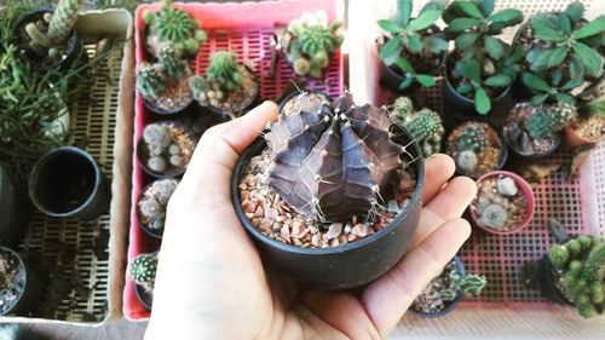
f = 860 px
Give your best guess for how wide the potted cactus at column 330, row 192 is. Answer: Maybe 0.086 m.
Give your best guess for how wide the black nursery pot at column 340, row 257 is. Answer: Around 0.080 m across.
